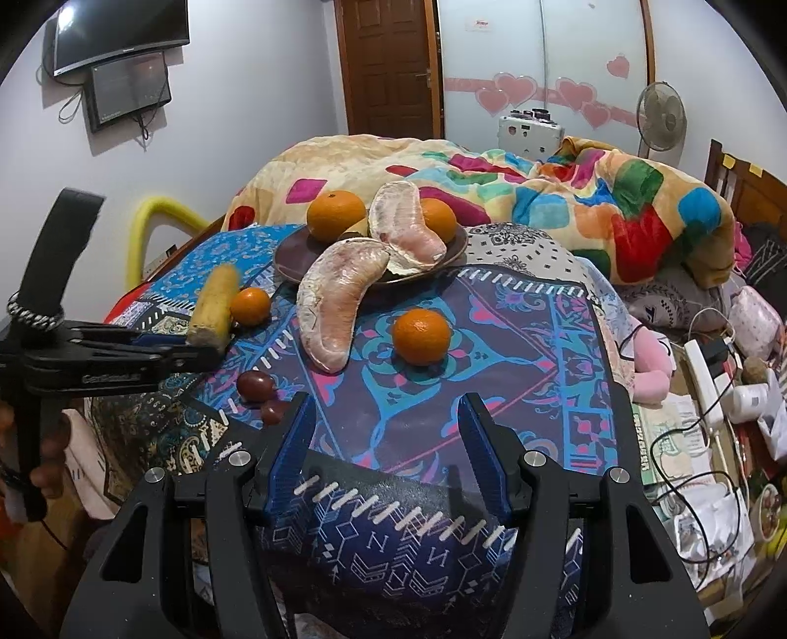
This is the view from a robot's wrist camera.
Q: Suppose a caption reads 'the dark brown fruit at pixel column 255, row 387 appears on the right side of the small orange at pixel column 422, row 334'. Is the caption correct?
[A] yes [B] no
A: [B] no
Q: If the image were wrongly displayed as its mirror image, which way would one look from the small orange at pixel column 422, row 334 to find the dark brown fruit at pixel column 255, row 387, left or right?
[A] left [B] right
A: [B] right
